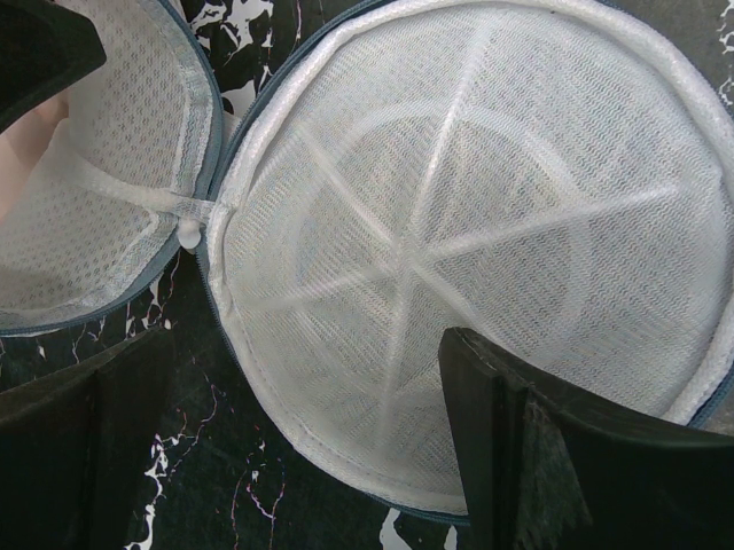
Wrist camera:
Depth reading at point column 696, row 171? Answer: Somewhere near 12.6 cm.
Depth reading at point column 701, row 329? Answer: Somewhere near 12.8 cm.
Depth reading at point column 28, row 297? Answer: Somewhere near 16.1 cm.
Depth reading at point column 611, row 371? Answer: Somewhere near 13.6 cm.
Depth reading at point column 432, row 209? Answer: Somewhere near 15.3 cm.
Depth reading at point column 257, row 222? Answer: Somewhere near 17.5 cm.
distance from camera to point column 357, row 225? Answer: That's 16.3 cm.
